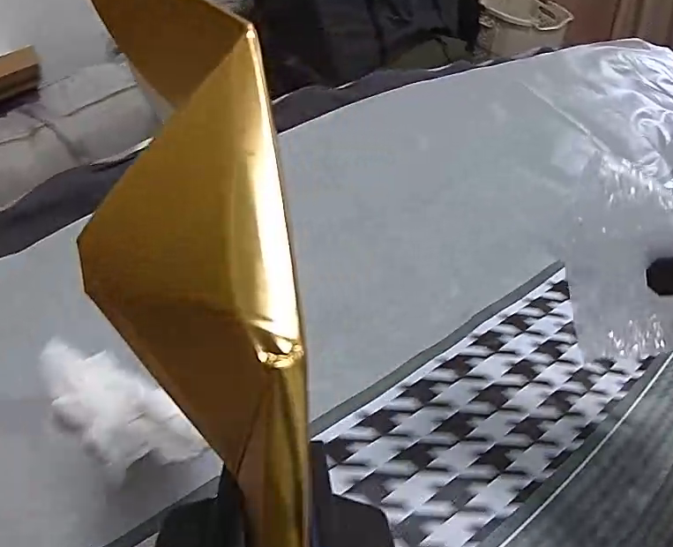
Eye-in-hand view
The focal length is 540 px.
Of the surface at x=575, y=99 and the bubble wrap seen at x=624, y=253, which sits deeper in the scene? The surface at x=575, y=99 is the more distant one.
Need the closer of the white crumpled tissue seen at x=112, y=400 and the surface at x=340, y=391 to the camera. Should be the white crumpled tissue seen at x=112, y=400.
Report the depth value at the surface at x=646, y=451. Somewhere near 0.328m.
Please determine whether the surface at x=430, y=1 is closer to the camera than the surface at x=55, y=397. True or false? False
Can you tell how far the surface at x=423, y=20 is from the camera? Approximately 1.248m.
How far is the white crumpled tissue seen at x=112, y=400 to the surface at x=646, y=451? Looks like 0.362m.
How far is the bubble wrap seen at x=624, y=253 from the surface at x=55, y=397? Around 0.321m.
